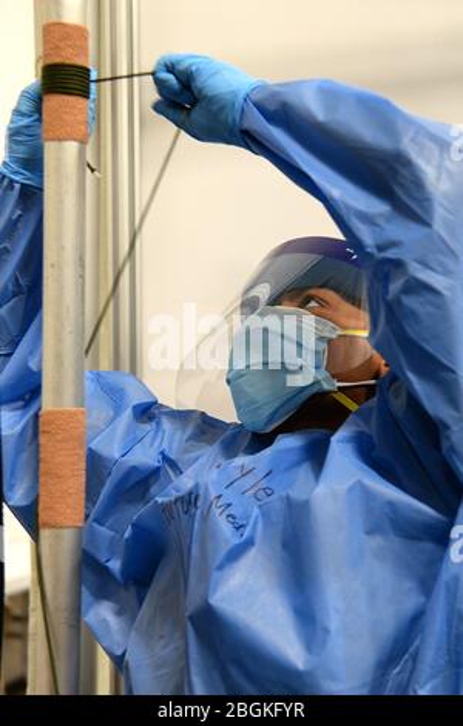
how long the tan tape strip @ x=65, y=107 is?
[A] 10.0 cm [B] 41.8 cm [C] 20.4 cm [D] 4.9 cm
[A] 10.0 cm
How wide is the tan tape strip @ x=65, y=107, for grasping purposes?
[A] 8.6 cm [B] 4.8 cm [C] 2.6 cm
[B] 4.8 cm
What distance is there between the clear plastic face shield @ x=286, y=332 and the tan tape strip @ x=65, y=107?
[A] 61.5 cm [B] 125.2 cm [C] 30.2 cm
[C] 30.2 cm
